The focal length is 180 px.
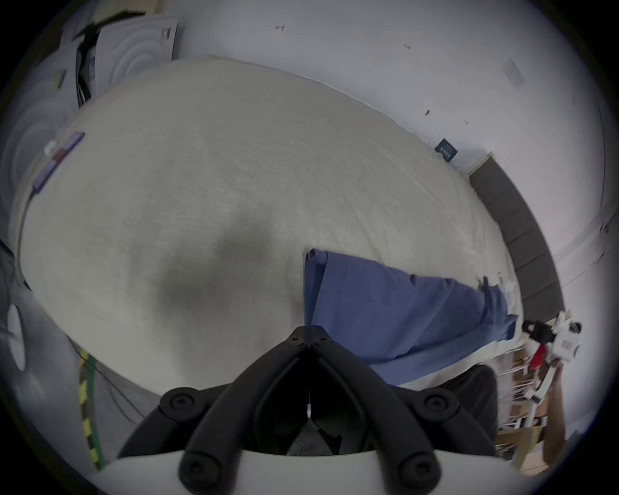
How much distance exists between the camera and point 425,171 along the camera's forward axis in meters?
0.55

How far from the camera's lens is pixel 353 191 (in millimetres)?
265

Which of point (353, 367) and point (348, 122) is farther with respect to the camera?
point (348, 122)

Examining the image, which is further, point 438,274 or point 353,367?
point 438,274

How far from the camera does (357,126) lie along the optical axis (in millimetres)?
432

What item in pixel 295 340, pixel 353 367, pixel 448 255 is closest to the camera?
pixel 353 367

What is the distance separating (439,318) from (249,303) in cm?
29.3

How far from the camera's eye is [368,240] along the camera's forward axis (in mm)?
233

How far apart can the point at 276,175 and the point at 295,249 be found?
0.10 metres

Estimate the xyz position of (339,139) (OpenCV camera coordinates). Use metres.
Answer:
(0.062, -0.225, 0.333)

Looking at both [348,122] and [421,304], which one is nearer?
[421,304]

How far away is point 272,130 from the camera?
25.2cm

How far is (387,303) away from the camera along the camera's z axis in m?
0.20

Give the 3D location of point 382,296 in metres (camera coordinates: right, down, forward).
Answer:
(0.087, 0.057, 0.203)

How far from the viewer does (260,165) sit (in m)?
0.21

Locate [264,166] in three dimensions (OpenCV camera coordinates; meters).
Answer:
(-0.057, -0.103, 0.210)

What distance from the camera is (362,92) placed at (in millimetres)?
753

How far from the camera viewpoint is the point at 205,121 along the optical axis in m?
0.20

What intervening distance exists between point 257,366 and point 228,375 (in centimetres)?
8.0

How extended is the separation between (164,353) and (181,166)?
0.19 m

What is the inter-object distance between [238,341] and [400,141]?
80.8 centimetres

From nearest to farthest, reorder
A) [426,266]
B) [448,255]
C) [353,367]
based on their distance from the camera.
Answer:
[353,367], [426,266], [448,255]
